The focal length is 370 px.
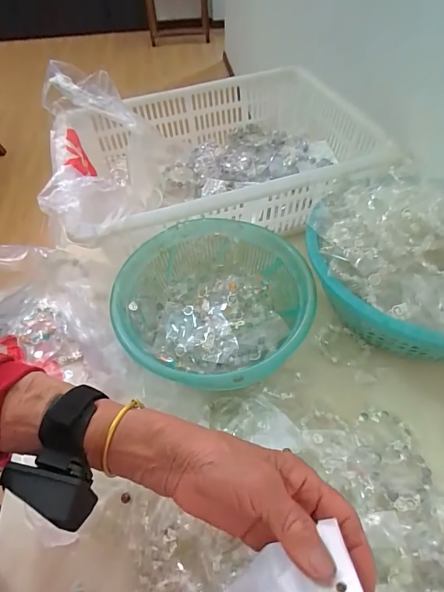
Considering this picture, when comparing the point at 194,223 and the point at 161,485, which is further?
the point at 194,223

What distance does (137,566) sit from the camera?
342mm

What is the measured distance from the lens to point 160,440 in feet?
0.837

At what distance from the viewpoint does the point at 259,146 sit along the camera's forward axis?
0.688m

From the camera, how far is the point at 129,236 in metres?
0.473

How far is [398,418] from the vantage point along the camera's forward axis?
16.25 inches

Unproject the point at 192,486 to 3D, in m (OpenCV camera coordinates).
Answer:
(-0.020, 0.126, 0.243)

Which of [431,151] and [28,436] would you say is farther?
[431,151]

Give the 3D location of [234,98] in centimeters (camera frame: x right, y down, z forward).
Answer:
(2.6, -42.1, 78.2)

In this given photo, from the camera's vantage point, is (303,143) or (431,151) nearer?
(303,143)

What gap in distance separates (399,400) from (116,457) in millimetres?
332

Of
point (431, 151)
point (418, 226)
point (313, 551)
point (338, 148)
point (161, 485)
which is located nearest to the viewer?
point (313, 551)

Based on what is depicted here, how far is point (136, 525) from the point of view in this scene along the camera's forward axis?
0.362 meters

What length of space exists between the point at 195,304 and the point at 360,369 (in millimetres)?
223

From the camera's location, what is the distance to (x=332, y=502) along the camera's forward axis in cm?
23.7

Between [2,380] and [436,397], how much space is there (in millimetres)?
453

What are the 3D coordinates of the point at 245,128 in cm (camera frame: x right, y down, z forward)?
(4.6, -33.4, 73.0)

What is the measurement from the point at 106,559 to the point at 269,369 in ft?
0.782

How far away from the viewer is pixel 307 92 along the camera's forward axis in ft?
2.529

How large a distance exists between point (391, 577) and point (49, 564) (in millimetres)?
311

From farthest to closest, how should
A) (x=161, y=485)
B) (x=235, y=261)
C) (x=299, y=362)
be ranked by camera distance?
1. (x=235, y=261)
2. (x=299, y=362)
3. (x=161, y=485)

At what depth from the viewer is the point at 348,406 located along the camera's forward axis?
0.429 m

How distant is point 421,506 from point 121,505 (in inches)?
11.64
